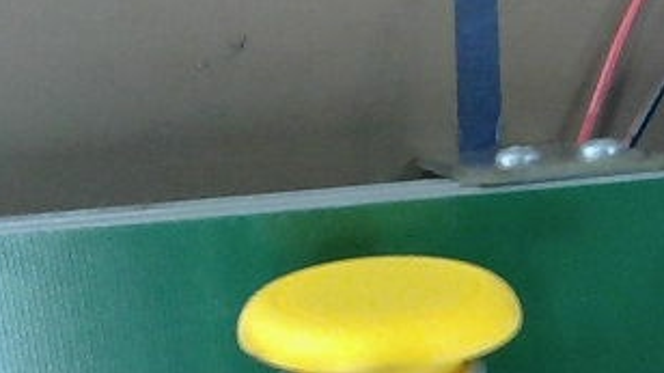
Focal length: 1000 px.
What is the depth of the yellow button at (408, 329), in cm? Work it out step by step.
Real size ≈ 4.0 cm
Endpoints: (238, 329), (518, 329)
Size in the image = 518 − 238 = 280 px
Depth = focal length × real size / size in the image = 1000 × 4.0 / 280 = 14.3 cm
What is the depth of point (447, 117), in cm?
23.6
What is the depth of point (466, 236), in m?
0.168
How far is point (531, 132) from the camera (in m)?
0.237
